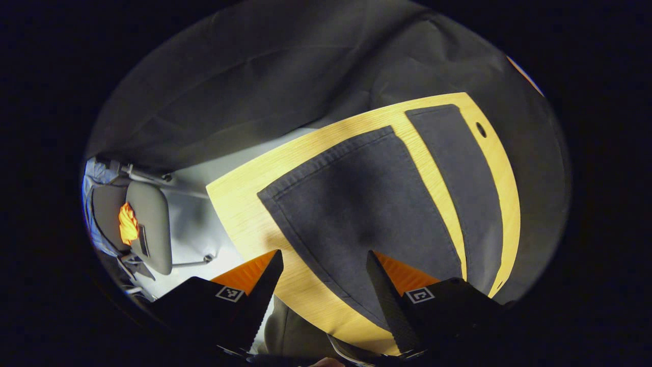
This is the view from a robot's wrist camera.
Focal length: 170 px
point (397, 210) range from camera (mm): 199
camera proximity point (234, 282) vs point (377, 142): point (234, 282)
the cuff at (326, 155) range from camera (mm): 203
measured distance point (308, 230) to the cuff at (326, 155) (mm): 108
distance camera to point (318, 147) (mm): 209
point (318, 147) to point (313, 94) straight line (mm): 605
